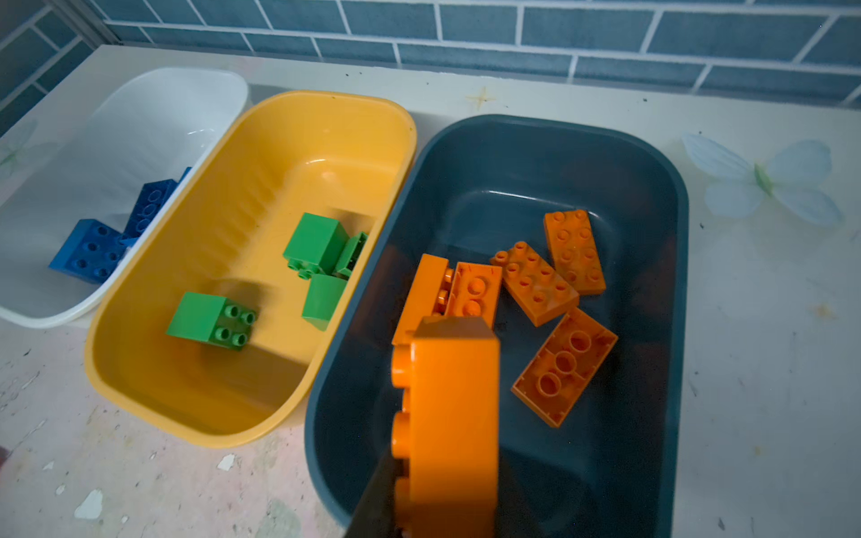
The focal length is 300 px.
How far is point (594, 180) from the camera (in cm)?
22.3
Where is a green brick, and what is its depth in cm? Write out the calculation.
Location: (213, 320)
Edges: (207, 342), (218, 296)
Apparent size = √((218 − 207)² + (342 − 296)²) = 47 px
Physical size ≈ 3.2 cm
Distance from the camera = focal length × physical size ÷ apparent size = 300 × 3.2 ÷ 47 = 20.4 cm
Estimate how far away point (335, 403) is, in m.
0.17
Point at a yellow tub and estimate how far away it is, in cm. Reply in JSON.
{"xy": [315, 152], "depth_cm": 29.8}
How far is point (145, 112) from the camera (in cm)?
31.8
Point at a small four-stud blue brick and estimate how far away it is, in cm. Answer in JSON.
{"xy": [88, 256], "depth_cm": 27.2}
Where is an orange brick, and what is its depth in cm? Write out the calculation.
Location: (551, 383)
Edges: (533, 410), (595, 321)
Apparent size = √((595 − 533)² + (410 − 321)²) = 108 px
Physical size ≈ 6.5 cm
Distance from the camera = focal length × physical size ÷ apparent size = 300 × 6.5 ÷ 108 = 18.1 cm
